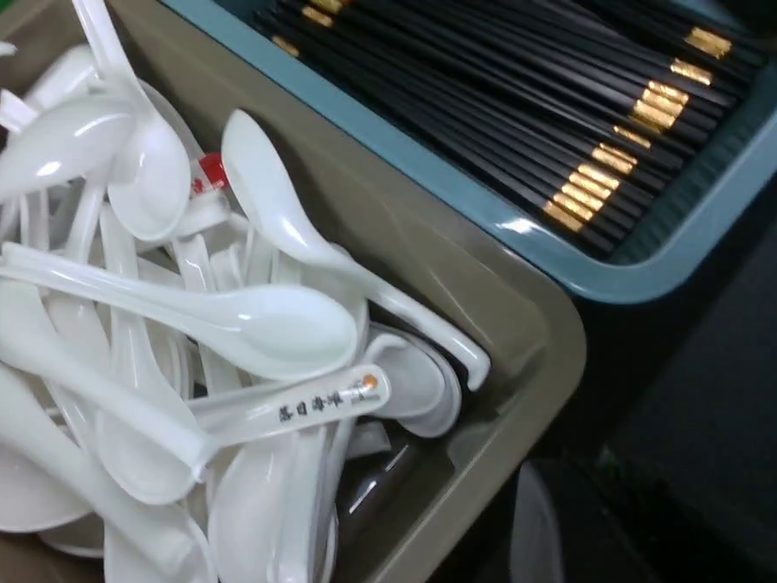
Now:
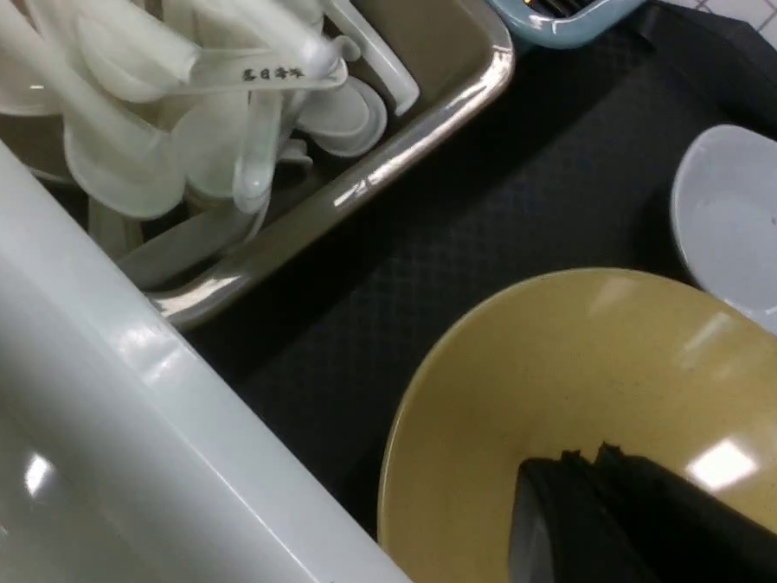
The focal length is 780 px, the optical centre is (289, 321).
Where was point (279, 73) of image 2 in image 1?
[317, 404]
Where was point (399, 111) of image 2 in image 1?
[471, 385]
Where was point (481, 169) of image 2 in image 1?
[598, 399]
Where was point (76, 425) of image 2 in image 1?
out of view
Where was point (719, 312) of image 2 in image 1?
out of view
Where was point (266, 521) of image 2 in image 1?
out of view
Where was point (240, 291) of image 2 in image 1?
out of view
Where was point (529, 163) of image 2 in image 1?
[659, 377]
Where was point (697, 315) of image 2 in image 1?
out of view
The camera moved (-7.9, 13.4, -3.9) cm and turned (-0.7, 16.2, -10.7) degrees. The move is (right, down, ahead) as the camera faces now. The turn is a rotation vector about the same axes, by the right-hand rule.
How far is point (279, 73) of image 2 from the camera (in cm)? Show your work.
In image 1: (317, 404)
Lens distortion: small
Without the rotation = (317, 404) rotated by (0.7, -16.2, 10.7) degrees = (78, 380)
Disparity in y = 380 − 73 = 307 px
Pixels from centre = 380 − 321 = 59 px
Depth = (focal length × move down − pixels from centre × move ahead) ÷ disparity = (780 × 13.4 − 59 × (-3.9)) ÷ 307 = (10452 − (-230.1)) ÷ 307 = 10682.1 ÷ 307 = 34.8 cm
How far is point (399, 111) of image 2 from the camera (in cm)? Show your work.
In image 1: (471, 385)
Lens distortion: small
Without the rotation = (471, 385) rotated by (0.7, -16.2, 10.7) degrees = (235, 386)
Disparity in y = 386 − 111 = 275 px
Pixels from centre = 386 − 321 = 65 px
Depth = (focal length × move down − pixels from centre × move ahead) ÷ disparity = (780 × 13.4 − 65 × (-3.9)) ÷ 275 = (10452 − (-253.5)) ÷ 275 = 10705.5 ÷ 275 = 38.9 cm
